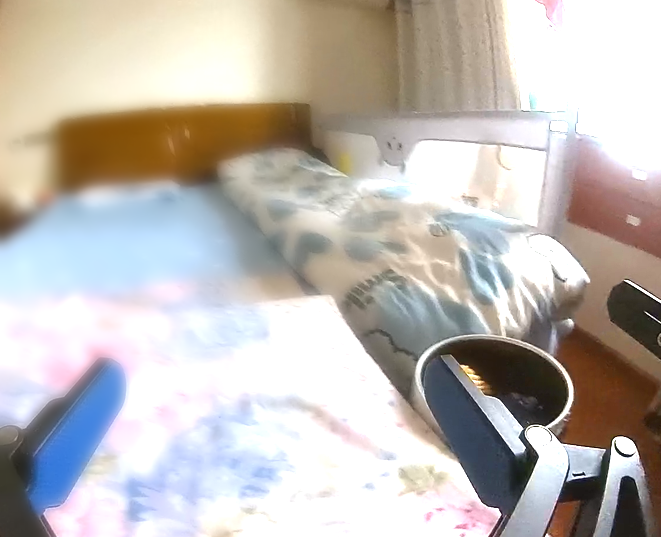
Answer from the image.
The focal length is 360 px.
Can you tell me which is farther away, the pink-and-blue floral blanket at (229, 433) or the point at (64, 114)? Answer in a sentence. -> Of the pink-and-blue floral blanket at (229, 433) and the point at (64, 114), the one with the larger depth is the point at (64, 114).
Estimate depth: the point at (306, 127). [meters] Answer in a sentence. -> From the viewpoint of this photo, the point at (306, 127) is 2.44 meters away.
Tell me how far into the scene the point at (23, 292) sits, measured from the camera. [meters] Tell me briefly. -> The scene depth at the point at (23, 292) is 0.70 meters.
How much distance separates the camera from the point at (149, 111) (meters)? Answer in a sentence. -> From the lens, the point at (149, 111) is about 2.02 meters away.
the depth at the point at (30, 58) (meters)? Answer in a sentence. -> In this image, the depth of the point at (30, 58) is roughly 1.55 meters.
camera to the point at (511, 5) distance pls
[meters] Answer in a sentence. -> The image puts the point at (511, 5) at a depth of 1.37 meters.
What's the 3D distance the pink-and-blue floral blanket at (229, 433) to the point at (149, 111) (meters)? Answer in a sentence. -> The real-world distance between the pink-and-blue floral blanket at (229, 433) and the point at (149, 111) is approximately 2.34 meters.
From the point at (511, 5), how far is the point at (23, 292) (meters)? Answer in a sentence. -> The real-world distance between the point at (511, 5) and the point at (23, 292) is approximately 2.39 meters.
